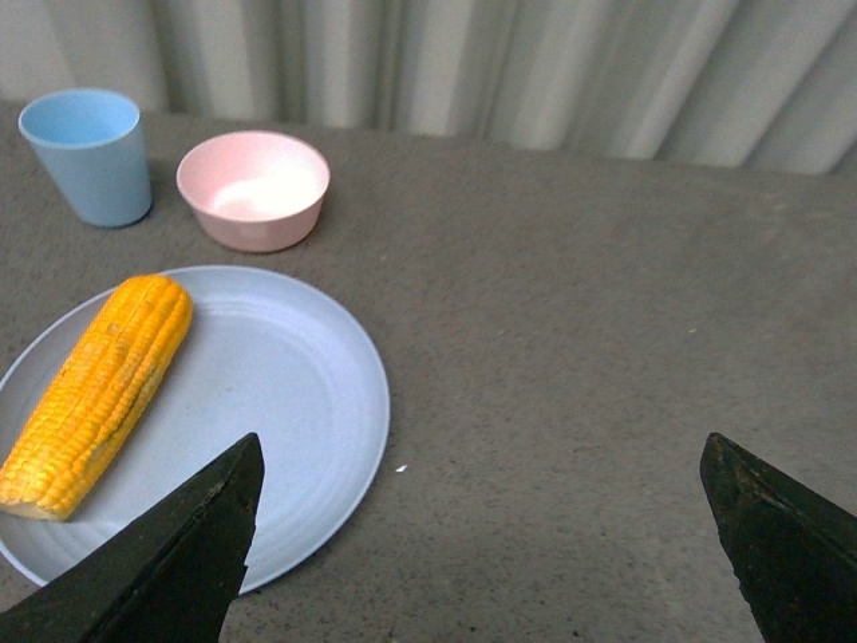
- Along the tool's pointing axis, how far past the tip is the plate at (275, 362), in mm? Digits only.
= 227
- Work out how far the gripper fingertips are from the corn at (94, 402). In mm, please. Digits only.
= 263
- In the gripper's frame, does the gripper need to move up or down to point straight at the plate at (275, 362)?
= down
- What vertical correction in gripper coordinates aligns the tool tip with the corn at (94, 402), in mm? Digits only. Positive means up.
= -107
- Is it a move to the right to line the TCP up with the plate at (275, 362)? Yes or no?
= no
